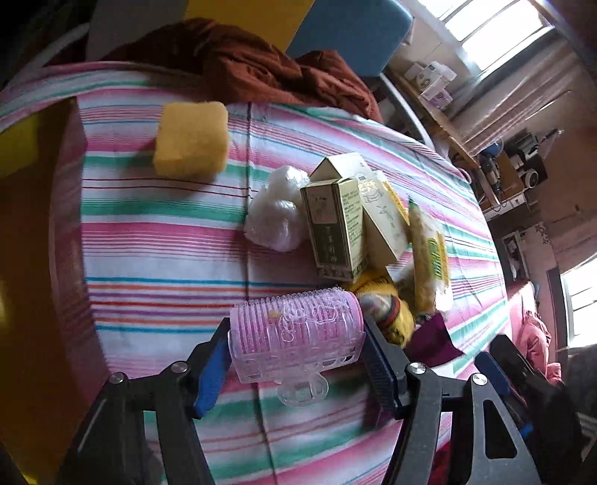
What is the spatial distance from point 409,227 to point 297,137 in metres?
0.161

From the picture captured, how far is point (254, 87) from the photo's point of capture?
0.641 feet

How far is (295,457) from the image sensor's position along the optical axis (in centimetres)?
12.2

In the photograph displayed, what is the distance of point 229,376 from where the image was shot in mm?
128

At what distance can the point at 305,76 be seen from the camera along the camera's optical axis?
0.245 m

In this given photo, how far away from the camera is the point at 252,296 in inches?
6.11

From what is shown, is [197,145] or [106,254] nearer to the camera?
[106,254]

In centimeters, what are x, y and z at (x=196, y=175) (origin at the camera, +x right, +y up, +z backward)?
(-8.0, 6.8, -16.0)

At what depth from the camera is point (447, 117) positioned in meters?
1.015

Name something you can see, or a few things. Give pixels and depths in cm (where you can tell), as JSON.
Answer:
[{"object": "rust-brown blanket", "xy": [243, 60]}, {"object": "pink hair roller", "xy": [295, 328], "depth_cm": 9.6}, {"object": "crumpled clear plastic bag", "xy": [276, 213]}, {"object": "striped bedsheet", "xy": [168, 243], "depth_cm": 13.9}]

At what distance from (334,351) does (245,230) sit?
0.350 feet

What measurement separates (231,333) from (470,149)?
1756 millimetres

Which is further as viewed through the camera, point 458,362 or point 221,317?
point 458,362

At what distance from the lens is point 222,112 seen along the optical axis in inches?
5.97

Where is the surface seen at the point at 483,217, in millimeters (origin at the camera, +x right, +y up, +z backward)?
(608, 142, -557)

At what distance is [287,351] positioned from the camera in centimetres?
9.3

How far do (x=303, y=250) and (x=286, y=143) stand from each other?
0.127 meters

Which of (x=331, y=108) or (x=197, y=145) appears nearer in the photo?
(x=197, y=145)
